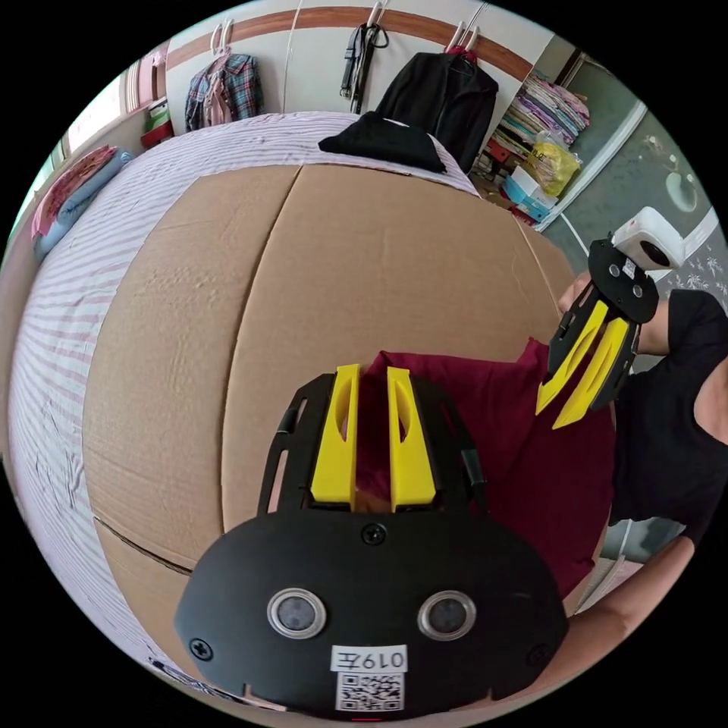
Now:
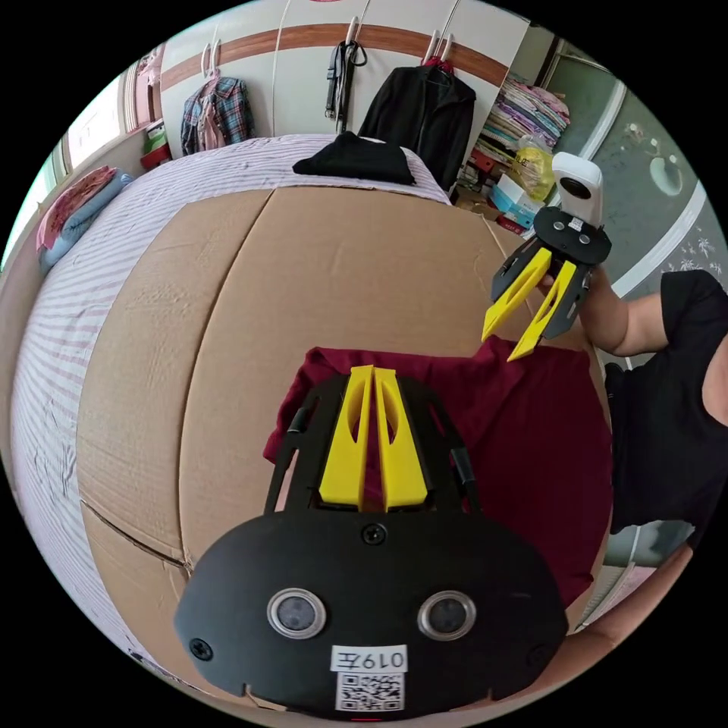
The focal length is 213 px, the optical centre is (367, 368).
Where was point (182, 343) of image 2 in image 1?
[212, 337]
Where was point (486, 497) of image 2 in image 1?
[524, 490]
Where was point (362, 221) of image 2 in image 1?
[403, 209]
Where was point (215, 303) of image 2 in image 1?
[250, 291]
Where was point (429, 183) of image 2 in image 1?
[457, 172]
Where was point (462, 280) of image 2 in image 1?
[503, 281]
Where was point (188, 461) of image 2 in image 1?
[233, 475]
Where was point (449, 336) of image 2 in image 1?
[496, 338]
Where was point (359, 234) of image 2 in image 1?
[403, 223]
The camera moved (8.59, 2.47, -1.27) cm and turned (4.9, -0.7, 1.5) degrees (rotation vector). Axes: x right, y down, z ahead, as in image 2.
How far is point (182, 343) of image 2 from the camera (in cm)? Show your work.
Match in image 1: (212, 337)
Lens distortion: too large to triangulate
Estimated depth ≈ 26.3 cm
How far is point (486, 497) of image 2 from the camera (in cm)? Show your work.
Match in image 1: (524, 490)
Lens distortion: too large to triangulate
Estimated depth ≈ 23.8 cm
